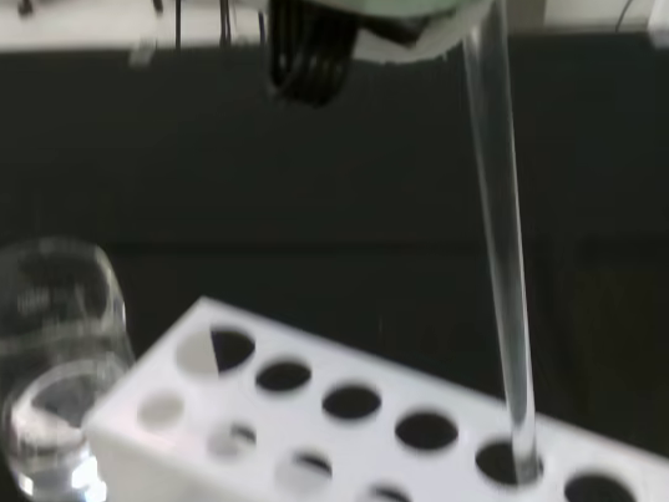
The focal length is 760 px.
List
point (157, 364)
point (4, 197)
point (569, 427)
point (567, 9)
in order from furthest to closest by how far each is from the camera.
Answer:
point (567, 9)
point (4, 197)
point (569, 427)
point (157, 364)

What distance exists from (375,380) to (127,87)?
0.51 metres

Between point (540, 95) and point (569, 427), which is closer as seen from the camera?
point (569, 427)

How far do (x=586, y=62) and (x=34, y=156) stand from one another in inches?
18.83

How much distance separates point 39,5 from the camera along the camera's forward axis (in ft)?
9.88

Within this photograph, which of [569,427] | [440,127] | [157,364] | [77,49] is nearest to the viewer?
[157,364]

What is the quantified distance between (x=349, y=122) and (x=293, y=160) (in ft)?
0.23

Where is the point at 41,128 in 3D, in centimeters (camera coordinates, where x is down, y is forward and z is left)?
(-10.2, 64.4, 24.5)

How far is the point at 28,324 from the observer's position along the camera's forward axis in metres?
0.35

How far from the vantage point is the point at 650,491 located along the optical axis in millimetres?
230

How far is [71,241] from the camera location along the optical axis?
20.17 inches

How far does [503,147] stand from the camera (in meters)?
0.16

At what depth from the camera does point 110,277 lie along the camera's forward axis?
31.3cm

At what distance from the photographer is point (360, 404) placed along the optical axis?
290mm

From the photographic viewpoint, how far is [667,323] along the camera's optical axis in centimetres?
41.6

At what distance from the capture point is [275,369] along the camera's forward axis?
30.4 cm

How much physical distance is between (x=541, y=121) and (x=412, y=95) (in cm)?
11.4

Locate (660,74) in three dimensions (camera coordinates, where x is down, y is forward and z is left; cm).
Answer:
(-15.3, 65.9, -28.1)

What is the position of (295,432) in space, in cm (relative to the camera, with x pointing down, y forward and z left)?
(6.2, 25.7, 1.3)

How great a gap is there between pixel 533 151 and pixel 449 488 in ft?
1.25

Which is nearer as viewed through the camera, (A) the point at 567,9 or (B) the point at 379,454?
(B) the point at 379,454

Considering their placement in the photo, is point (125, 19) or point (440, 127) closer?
point (440, 127)

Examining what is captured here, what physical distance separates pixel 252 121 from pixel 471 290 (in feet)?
0.89
